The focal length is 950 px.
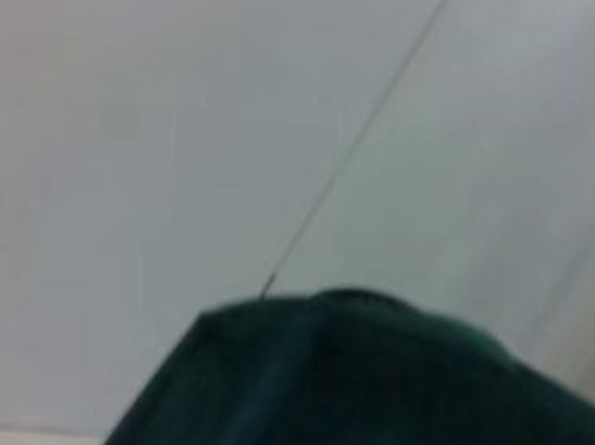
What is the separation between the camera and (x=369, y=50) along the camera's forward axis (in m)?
0.647

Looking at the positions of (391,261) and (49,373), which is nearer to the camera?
(49,373)

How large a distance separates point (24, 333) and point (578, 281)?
93.9cm

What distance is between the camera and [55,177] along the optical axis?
0.497 metres

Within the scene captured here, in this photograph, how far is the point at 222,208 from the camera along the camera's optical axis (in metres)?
0.613

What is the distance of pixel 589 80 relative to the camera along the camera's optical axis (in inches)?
37.48

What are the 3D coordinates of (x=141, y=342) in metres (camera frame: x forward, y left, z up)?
(0.621, 0.102, -0.079)

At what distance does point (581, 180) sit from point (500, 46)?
1.206 feet

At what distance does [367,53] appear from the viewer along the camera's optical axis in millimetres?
646

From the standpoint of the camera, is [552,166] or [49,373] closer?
[49,373]

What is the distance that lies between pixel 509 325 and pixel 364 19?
64.7 centimetres

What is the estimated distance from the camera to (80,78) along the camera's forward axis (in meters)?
0.479

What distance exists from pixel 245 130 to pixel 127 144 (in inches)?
3.62

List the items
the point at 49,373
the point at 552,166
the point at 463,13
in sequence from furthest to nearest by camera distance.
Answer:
the point at 552,166, the point at 463,13, the point at 49,373

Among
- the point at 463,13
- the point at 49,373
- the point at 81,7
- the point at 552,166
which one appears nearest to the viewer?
the point at 81,7

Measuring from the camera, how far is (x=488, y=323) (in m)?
1.108

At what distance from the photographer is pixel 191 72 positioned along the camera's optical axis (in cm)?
53.3

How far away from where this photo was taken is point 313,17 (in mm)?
587

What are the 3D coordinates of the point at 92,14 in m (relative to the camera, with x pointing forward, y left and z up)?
(0.466, 0.097, 0.098)

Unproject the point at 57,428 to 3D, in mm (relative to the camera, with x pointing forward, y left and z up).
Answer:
(598, 151, -130)

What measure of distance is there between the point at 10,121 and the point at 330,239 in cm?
32.3

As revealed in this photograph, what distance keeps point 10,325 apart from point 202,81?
0.171 m

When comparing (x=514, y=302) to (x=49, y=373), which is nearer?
(x=49, y=373)
